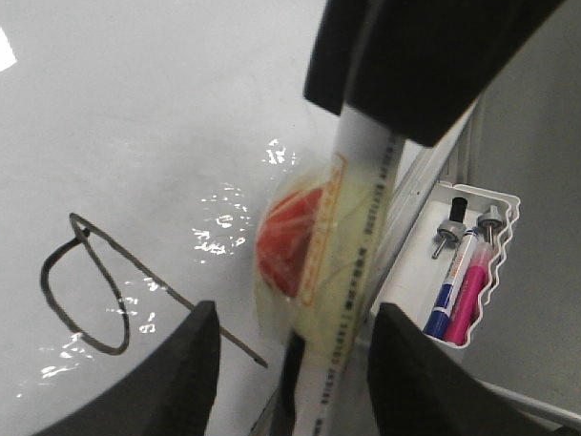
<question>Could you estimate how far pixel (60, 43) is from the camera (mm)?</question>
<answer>201</answer>
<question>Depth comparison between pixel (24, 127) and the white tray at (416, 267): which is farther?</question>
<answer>white tray at (416, 267)</answer>
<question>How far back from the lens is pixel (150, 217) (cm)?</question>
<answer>19.7</answer>
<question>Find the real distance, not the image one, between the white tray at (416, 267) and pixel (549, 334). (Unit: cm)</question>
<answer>94.2</answer>
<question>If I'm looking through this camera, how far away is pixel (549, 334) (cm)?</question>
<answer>121.2</answer>
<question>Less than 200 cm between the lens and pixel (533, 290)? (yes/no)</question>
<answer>Yes.</answer>
